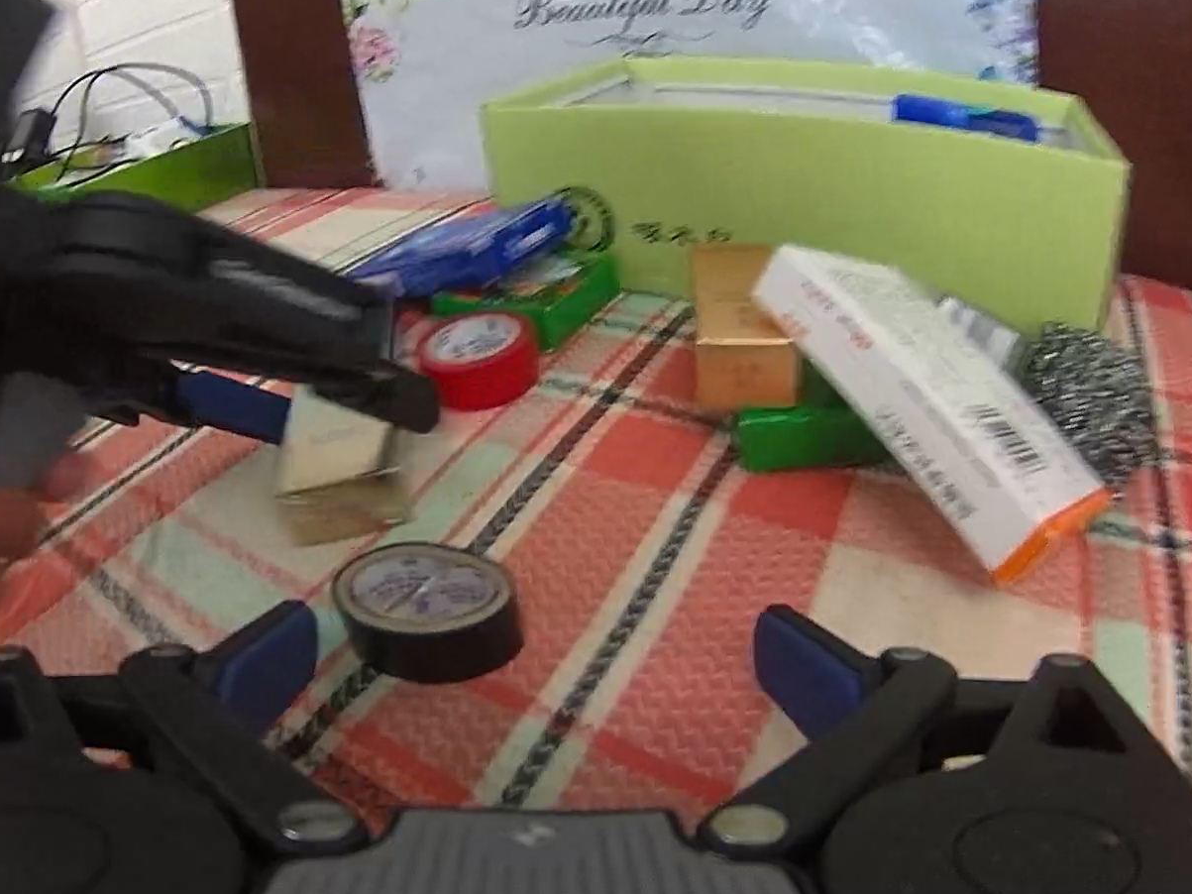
Prompt: Scanning upward from the bottom edge of the image, which of the steel scourer or the black tape roll do you hit first?
Options: the black tape roll | the steel scourer
Response: the black tape roll

Prompt: With the camera turned upside down around its lens axis, which side of the black tape roll would the steel scourer be on, right or left?
Options: left | right
Response: left

Prompt: If the steel scourer and the black tape roll traded places in a tray, with the black tape roll moving to where the steel scourer is, which way in the image would the black tape roll move, left or right?
Options: left | right
Response: right

